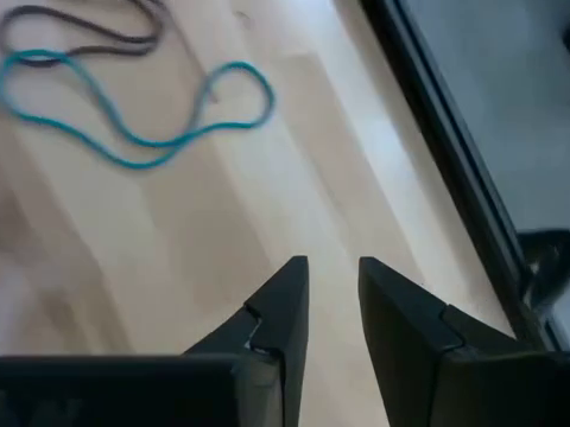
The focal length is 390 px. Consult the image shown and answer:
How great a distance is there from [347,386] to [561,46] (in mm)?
2490

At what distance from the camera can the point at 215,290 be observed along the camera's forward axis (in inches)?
7.48

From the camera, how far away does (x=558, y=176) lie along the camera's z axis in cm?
178.2

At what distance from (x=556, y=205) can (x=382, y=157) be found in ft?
6.281

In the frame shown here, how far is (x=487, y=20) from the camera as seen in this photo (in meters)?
1.765

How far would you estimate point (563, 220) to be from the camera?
1.740 meters

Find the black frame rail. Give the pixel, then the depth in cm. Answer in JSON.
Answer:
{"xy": [450, 178], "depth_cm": 26.0}

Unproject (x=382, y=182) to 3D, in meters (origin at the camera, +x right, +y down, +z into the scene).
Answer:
(0.062, -0.020, 0.242)

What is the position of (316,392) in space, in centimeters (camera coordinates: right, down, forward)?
(1.6, 9.3, 20.0)

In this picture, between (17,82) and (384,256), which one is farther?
(384,256)

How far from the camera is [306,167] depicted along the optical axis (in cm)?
22.2

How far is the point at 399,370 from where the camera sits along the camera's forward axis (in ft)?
0.241

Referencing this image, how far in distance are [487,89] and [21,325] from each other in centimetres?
192.9

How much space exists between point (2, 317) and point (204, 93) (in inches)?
5.28

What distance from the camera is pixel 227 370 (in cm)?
3.6

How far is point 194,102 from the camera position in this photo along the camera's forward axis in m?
0.203

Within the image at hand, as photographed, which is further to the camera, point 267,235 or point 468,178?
point 468,178

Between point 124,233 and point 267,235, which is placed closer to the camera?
point 124,233
